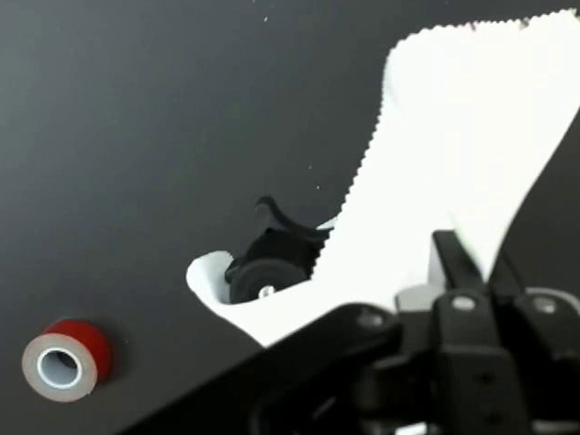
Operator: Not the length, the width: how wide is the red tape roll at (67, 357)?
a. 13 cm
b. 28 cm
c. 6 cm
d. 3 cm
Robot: c
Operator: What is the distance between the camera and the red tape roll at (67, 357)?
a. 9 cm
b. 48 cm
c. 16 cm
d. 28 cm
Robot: b
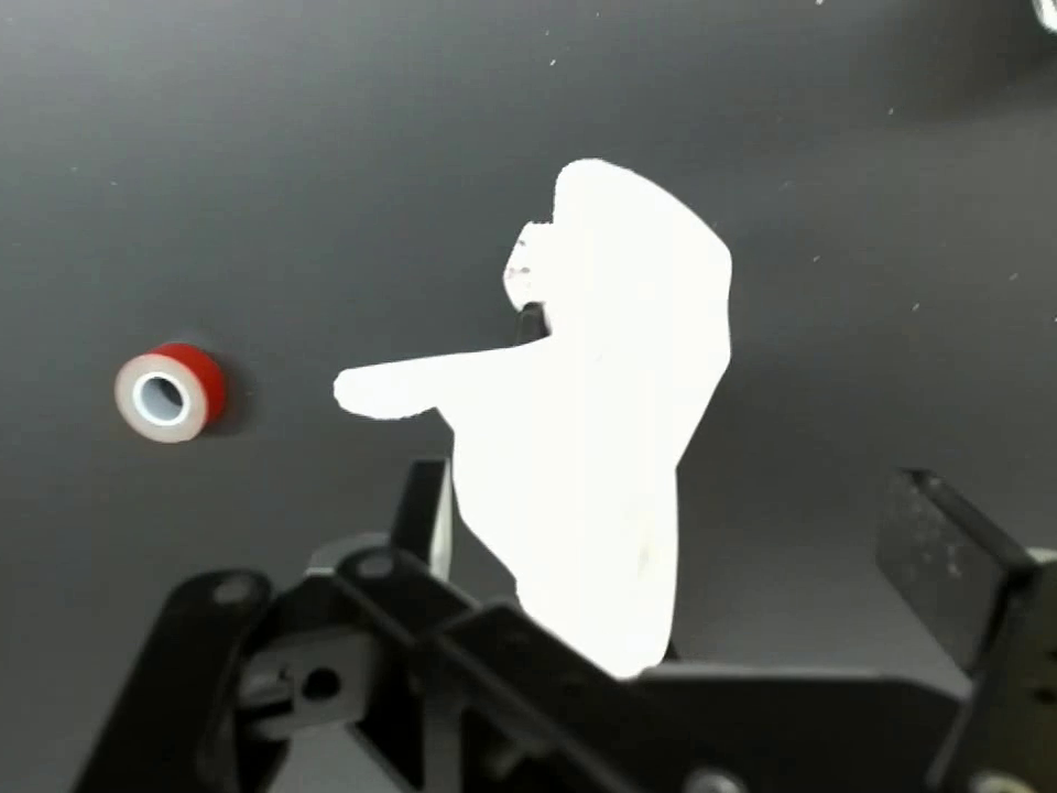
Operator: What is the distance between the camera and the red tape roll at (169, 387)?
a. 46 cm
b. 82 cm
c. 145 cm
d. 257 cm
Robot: a
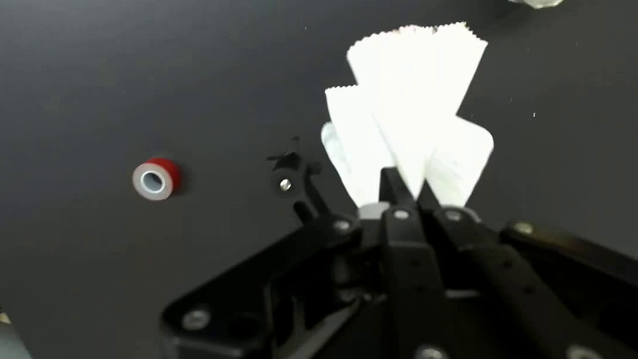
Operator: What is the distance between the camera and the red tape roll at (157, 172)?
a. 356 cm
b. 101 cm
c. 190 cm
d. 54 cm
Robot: d
